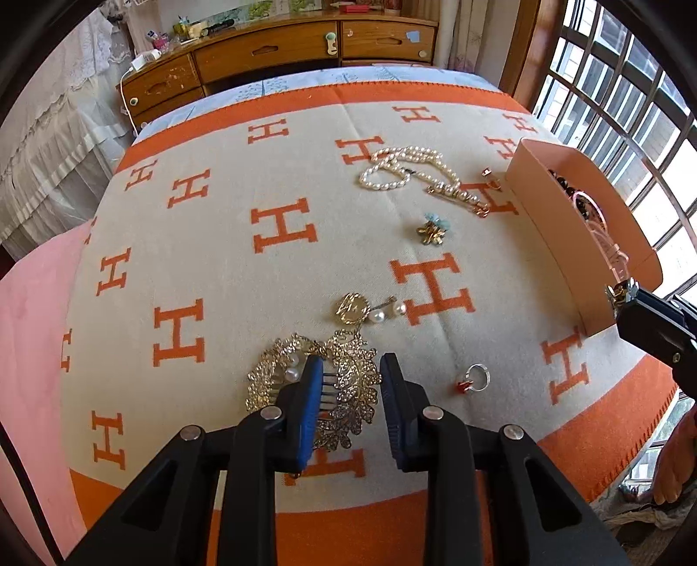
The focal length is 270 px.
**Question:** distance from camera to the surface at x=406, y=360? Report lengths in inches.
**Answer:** Close to 5.7 in.

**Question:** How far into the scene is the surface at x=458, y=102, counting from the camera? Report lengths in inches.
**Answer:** The camera is 11.0 in from the surface at x=458, y=102.

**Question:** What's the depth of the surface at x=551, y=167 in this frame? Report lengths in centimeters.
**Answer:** It's about 20.8 cm away.

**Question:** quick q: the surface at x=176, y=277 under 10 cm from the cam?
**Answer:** no

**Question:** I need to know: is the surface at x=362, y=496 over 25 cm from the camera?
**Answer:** no

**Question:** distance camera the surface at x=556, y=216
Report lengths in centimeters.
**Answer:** Around 15.9 cm.

